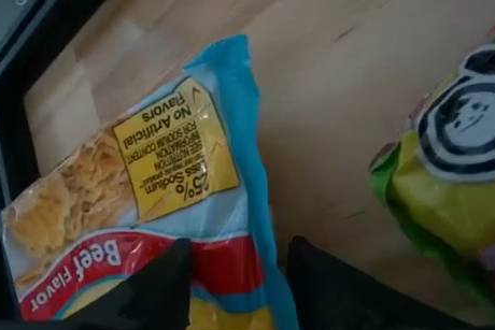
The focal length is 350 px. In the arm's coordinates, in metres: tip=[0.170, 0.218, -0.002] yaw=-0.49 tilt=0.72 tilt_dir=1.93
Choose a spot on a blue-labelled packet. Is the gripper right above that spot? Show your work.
Blue-labelled packet: at (146, 183)
Spot straight below the gripper: (244, 258)
Error right in the image ≈ -0.023 m
Error up in the image ≈ 0.023 m
Image right, in the arm's axes = (cos(yaw), sin(yaw)) = (cos(-0.49), sin(-0.49)) = (0.882, -0.471)
Image up, in the arm's axes = (-sin(yaw), cos(yaw)) = (0.471, 0.882)
Move = error right · image right + error up · image up = -0.023 · (0.882, -0.471) + 0.023 · (0.471, 0.882) = (-0.009, 0.031) m
New position = tip + move = (0.170, 0.218) + (-0.009, 0.031) = (0.161, 0.249) m
Length of the move = √((-0.009)² + 0.031²) = 0.032 m
Lined up (within 0.02 m)? 0.032 ≥ 0.02, so no
